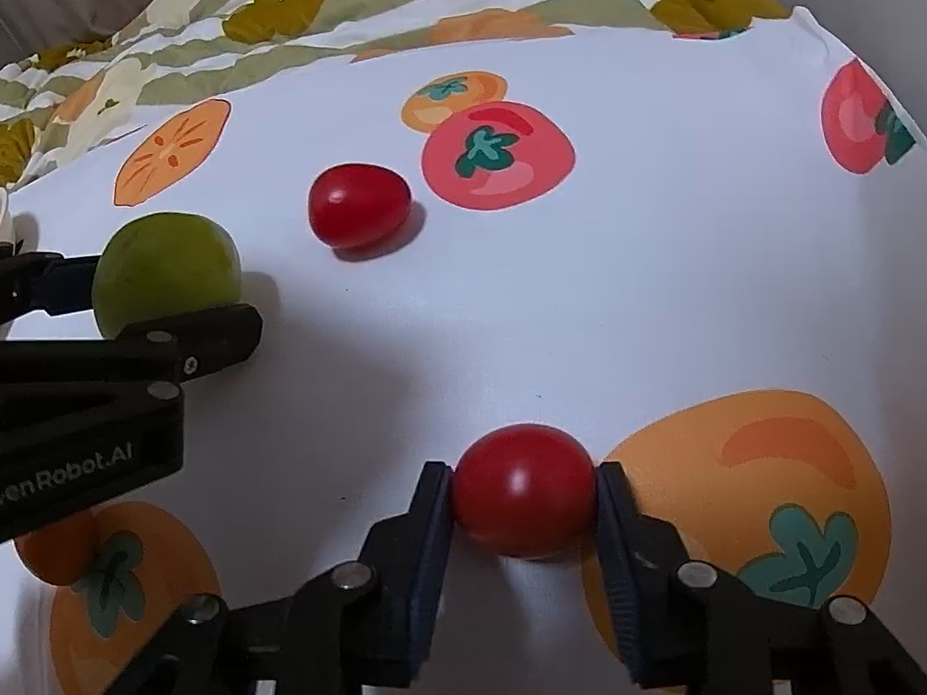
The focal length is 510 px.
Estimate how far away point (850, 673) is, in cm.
5.0
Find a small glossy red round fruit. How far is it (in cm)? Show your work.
Position in the image: (522, 487)
Opposite edges: (452, 491), (594, 491)
Span in the image = 594 - 452 = 142 px
True span ≈ 3.2 cm
Depth = focal length × true span / span in the image = 510 × 3.2 / 142 = 11.5 cm
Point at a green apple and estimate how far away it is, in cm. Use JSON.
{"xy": [166, 262], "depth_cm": 12.1}
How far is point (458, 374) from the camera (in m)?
0.146
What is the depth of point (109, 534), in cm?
12.8
